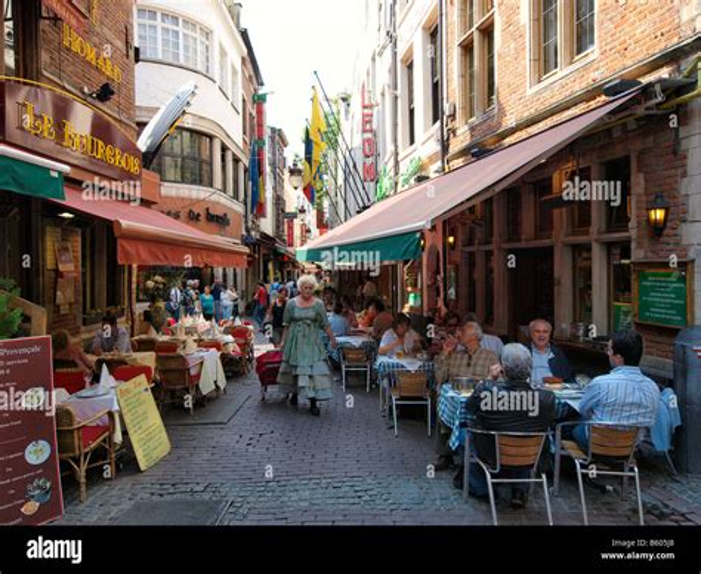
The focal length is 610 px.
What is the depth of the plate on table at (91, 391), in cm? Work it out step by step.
Edges: (72, 395), (110, 388)
Physical size ≈ 34.5 cm
Apparent size = sqrt((110 - 72)^2 + (395 - 388)^2) = 39 px
Distance = focal length * physical size / apparent size = 610 * 34.5 / 39 = 539.6 cm
